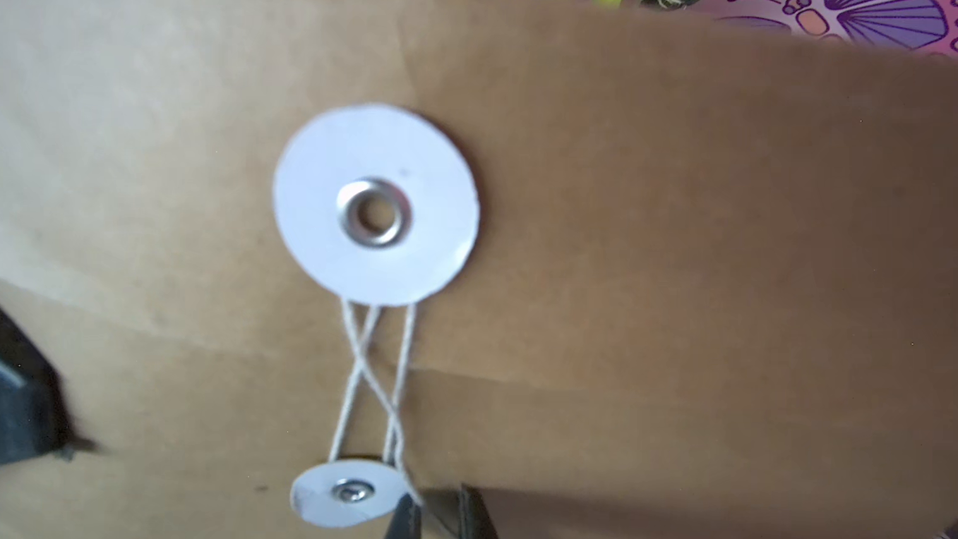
Is the hand placed to the left of the file bag @ (694,199)? True or false?
True

In the camera view, which way is the file bag @ (694,199) from the white disc @ (376,202): left or right?
right

